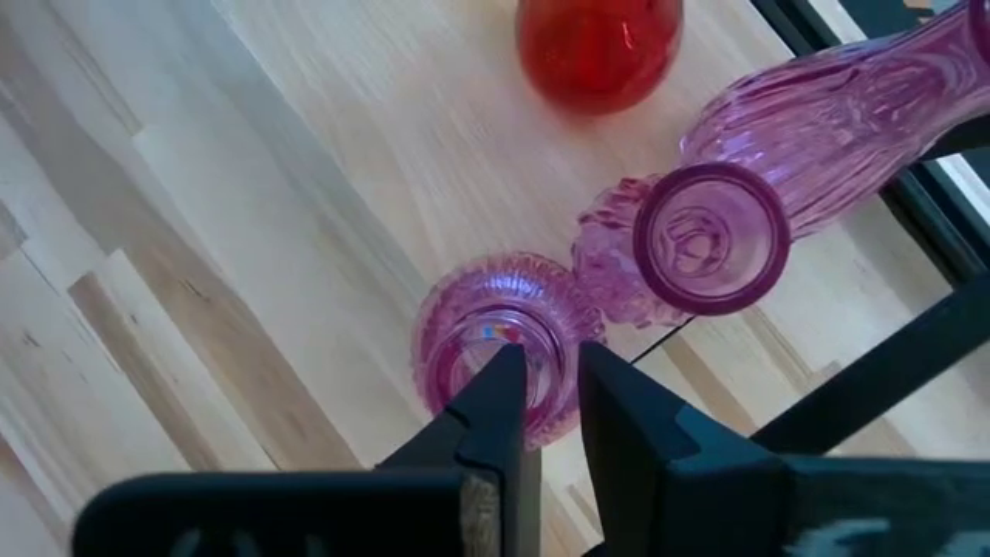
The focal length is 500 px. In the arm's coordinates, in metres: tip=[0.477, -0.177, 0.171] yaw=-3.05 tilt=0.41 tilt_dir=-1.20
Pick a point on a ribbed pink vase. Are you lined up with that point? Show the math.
Ribbed pink vase: at (829, 118)
Where the gripper would land: (556, 355)
Gap right in the image ≈ 0.075 m
Gap up in the image ≈ 0.063 m
Image right, in the arm's axes = (cos(yaw), sin(yaw)) = (cos(-3.05), sin(-3.05)) = (-0.996, -0.091)
Image up, in the arm's axes = (-sin(yaw), cos(yaw)) = (0.091, -0.996)
Move = gap right · image right + gap up · image up = 0.075 · (-0.996, -0.091) + 0.063 · (0.091, -0.996) = (-0.069, -0.070) m
Target = tip + move = (0.477, -0.177) + (-0.069, -0.070) = (0.408, -0.247) m
Length of the move = √((-0.069)² + (-0.070)²) = 0.098 m
Lined up (within 0.02 m)? 0.098 ≥ 0.02, so no
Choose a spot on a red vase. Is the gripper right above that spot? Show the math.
Red vase: at (599, 45)
Where the gripper would land: (556, 355)
Gap right in the image ≈ 0.015 m
Gap up in the image ≈ 0.106 m
Image right, in the arm's axes = (cos(yaw), sin(yaw)) = (cos(-3.05), sin(-3.05)) = (-0.996, -0.091)
Image up, in the arm's axes = (-sin(yaw), cos(yaw)) = (0.091, -0.996)
Move = gap right · image right + gap up · image up = 0.015 · (-0.996, -0.091) + 0.106 · (0.091, -0.996) = (-0.005, -0.107) m
Target = tip + move = (0.477, -0.177) + (-0.005, -0.107) = (0.472, -0.284) m
Length of the move = √((-0.005)² + (-0.107)²) = 0.107 m
Lined up (within 0.02 m)? 0.107 ≥ 0.02, so no
